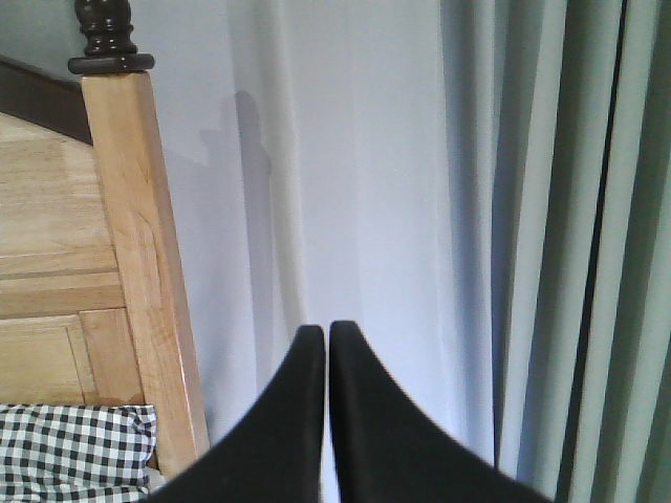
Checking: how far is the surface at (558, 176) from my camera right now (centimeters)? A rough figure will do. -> 88 cm
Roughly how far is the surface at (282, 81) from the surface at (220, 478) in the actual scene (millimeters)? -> 682 mm
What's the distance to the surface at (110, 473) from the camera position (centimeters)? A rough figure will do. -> 69 cm
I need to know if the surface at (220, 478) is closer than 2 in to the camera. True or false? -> false
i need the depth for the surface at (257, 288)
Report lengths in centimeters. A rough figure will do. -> 82 cm
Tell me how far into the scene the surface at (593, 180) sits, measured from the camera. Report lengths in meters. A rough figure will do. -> 0.83 m
